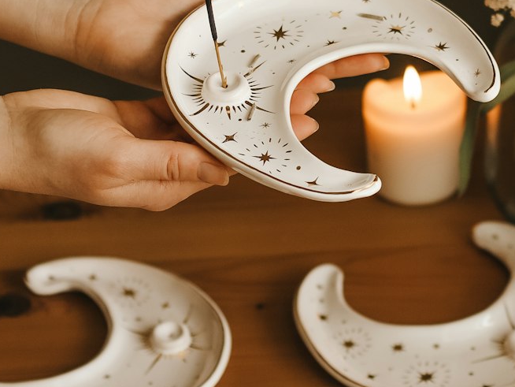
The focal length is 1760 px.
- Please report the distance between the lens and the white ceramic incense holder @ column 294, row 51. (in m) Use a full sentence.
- The white ceramic incense holder @ column 294, row 51 appears at a camera distance of 0.909 m.
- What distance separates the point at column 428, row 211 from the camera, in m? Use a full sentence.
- The z-distance from the camera to the point at column 428, row 211 is 1.068 m.
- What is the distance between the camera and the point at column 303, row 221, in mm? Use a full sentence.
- Looking through the camera, the point at column 303, row 221 is about 1062 mm away.
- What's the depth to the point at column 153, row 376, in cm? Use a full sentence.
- From the viewpoint of this photo, the point at column 153, row 376 is 94.2 cm away.
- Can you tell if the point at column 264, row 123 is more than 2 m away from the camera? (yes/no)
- No
